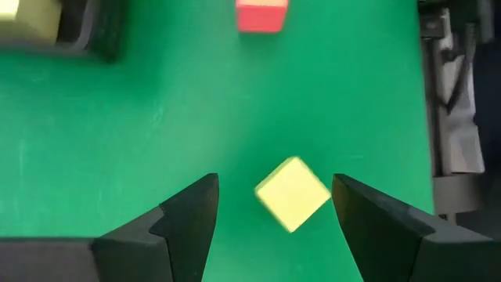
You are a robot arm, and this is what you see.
**Question:** How far apart are the jaw tips and the salmon-orange bar block? Measure in cm. Roughly is fine.
**Answer:** 11 centimeters

**Question:** lateral offset of the yellow cube at pixel column 30, row 16 from the gripper fingers? Measure in cm. Roughly is fine.
**Answer:** left by 14 centimeters

**Question:** Tell me the along-axis distance from the gripper's tips to the yellow cube at pixel column 30, row 16. Measure in cm. Roughly is fine.
**Answer:** 7 centimeters

